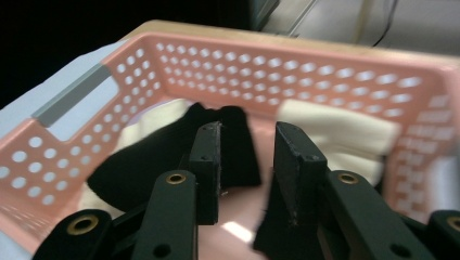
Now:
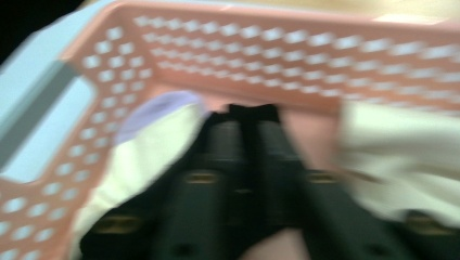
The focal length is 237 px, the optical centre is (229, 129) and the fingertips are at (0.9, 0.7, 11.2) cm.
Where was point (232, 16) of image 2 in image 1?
[218, 45]
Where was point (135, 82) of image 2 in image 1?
[147, 90]
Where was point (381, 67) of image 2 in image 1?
[314, 83]
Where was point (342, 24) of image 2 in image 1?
[284, 52]
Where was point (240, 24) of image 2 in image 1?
[222, 51]
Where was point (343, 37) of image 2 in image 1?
[287, 61]
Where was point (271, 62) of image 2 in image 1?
[245, 79]
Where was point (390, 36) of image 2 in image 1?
[313, 61]
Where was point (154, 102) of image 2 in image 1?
[158, 104]
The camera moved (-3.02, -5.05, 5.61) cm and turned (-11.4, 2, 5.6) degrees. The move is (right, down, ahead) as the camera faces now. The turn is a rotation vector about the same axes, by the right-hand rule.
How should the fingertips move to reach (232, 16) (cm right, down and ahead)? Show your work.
Same point in image 1: (218, 45)
Lens distortion: small
With the camera's turn undone = (218, 45) rotated by (11.4, -2, -5.6) degrees = (197, -11)
Disparity in x = 197 - 232 = -35 px
Pixels from centre = 197 - 229 = -32 px
Depth = (focal length · move right - pixels from centre · move ahead) / disparity = (237 · (-3.02) - (-32) · 5.61) / (-35) = (-715.74 - (-179.52)) / (-35) = -536.22 / (-35) = 15.3 cm
Right of the camera = (x - centre x) · depth / focal length = (232 - 229) · 15.3 / 237 = 0.2 cm
Down from the camera = (y - centre y) · depth / focal length = (16 - 129) · 15.3 / 237 = -7.3 cm
From the fingertips = (right, down, depth) - fingertips = (0.2, -7.3, 15.3) - (0.9, 0.7, 11.2) = (-0.7, -8.0, 4.1) cm
Between the fingers? no
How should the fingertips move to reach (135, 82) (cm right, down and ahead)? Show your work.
Same point in image 1: (147, 90)
Lens distortion: small
With the camera's turn undone = (147, 90) rotated by (11.4, -2, -5.6) degrees = (127, 48)
Disparity in y = 48 - 82 = -34 px
Pixels from centre = 48 - 129 = -81 px
Depth = (focal length · move down - pixels from centre · move ahead) / disparity = (237 · (-5.05) - (-81) · 5.61) / (-34) = (-1196.85 - (-454.41)) / (-34) = -742.44 / (-34) = 21.8 cm
Right of the camera = (x - centre x) · depth / focal length = (135 - 229) · 21.8 / 237 = -8.6 cm
Down from the camera = (y - centre y) · depth / focal length = (82 - 129) · 21.8 / 237 = -4.3 cm
From the fingertips = (right, down, depth) - fingertips = (-8.6, -4.3, 21.8) - (0.9, 0.7, 11.2) = (-9.5, -5.0, 10.6) cm
Between the fingers? no
